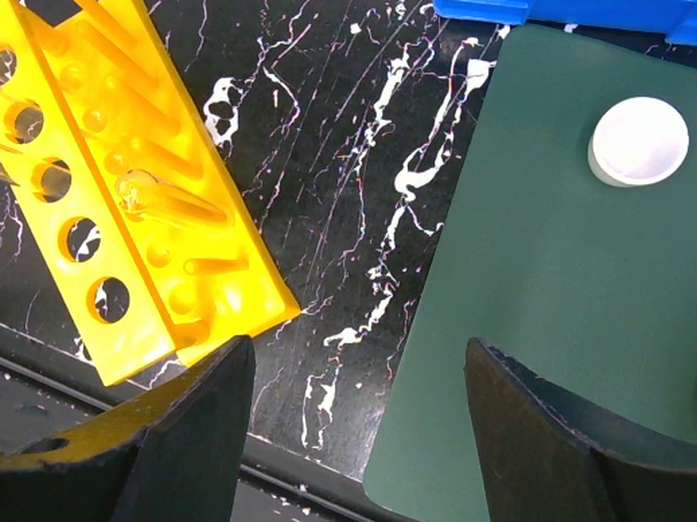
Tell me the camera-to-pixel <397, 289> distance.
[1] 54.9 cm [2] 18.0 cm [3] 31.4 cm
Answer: [3]
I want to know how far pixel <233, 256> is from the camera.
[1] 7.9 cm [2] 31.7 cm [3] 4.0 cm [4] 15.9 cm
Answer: [2]
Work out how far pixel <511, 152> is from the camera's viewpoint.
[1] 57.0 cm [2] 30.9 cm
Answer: [2]
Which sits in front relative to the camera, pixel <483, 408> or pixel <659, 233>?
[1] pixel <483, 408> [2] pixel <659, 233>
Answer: [1]
